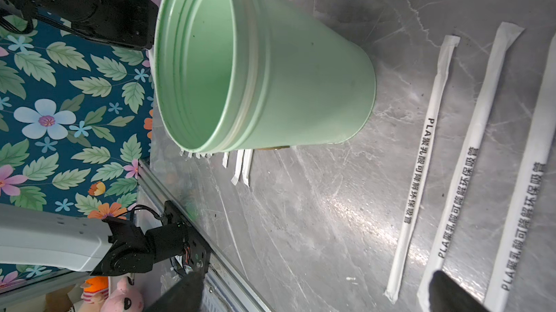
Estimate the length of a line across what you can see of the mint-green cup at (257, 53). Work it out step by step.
Physical span ≈ 17.1 cm
Edges: (153, 53), (364, 53)
Span in the image = 364 - 153 = 211 px
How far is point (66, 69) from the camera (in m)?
0.519
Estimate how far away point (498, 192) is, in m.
0.172
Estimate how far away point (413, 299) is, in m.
0.213
